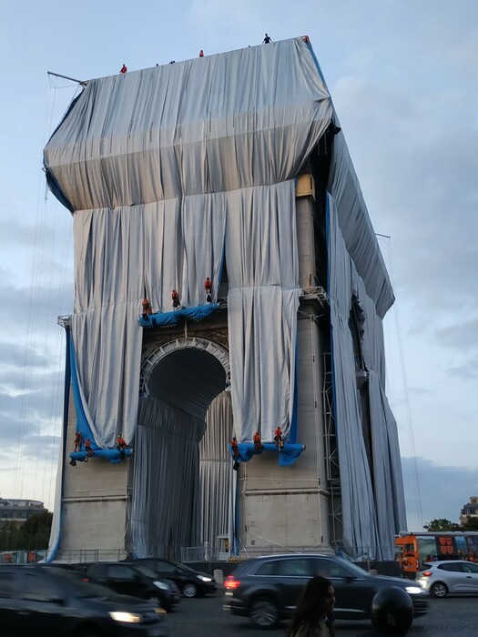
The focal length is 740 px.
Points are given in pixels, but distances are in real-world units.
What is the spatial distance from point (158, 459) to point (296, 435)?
31.3 ft

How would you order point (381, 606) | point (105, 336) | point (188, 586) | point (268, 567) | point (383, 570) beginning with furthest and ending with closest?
point (105, 336) > point (383, 570) > point (188, 586) > point (268, 567) > point (381, 606)

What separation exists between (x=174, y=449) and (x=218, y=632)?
1027 inches

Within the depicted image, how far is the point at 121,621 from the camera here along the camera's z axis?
11812mm

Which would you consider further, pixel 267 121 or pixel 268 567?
pixel 267 121

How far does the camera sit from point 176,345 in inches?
1463

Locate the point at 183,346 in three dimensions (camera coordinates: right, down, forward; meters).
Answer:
(-2.78, 1.39, 37.00)

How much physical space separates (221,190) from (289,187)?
3583 mm

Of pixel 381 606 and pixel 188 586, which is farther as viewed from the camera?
pixel 188 586

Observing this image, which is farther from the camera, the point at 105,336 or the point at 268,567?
the point at 105,336

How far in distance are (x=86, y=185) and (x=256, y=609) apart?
2809 cm

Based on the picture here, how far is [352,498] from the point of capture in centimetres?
3469

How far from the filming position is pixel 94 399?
3641 cm

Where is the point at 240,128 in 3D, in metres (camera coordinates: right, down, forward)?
(0.09, -9.48, 36.88)

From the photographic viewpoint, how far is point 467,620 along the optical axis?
17453 millimetres

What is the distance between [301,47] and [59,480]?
25777mm

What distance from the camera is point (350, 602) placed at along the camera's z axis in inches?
623

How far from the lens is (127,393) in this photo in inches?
1417

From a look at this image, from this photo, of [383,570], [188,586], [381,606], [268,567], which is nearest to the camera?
[381,606]

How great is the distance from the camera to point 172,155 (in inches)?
1495

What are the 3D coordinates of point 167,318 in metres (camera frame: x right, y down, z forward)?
(-3.52, 0.02, 36.19)

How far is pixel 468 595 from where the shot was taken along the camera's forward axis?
25094 millimetres

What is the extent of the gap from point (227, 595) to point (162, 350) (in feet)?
69.0
